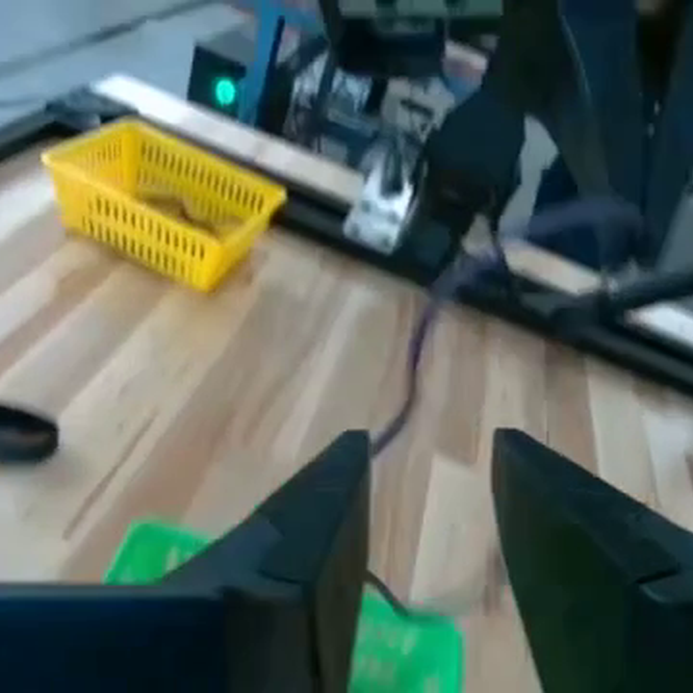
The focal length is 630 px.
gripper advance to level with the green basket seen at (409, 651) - 4.9 inches.
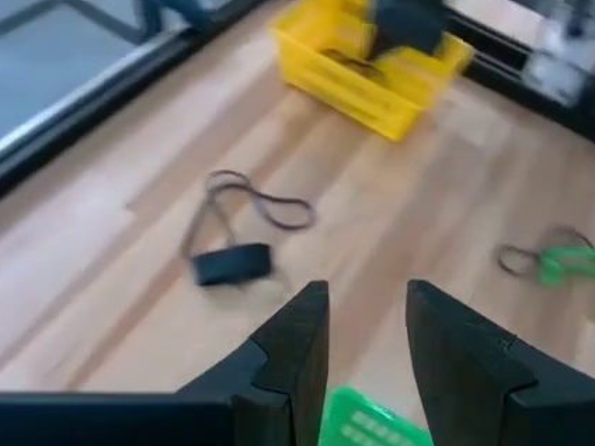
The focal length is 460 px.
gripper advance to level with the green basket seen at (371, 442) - 4.0 inches.
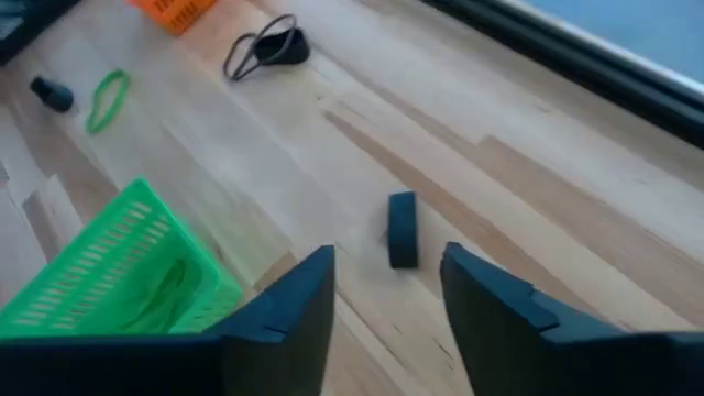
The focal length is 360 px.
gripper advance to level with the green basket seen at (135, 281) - 5.8 inches.
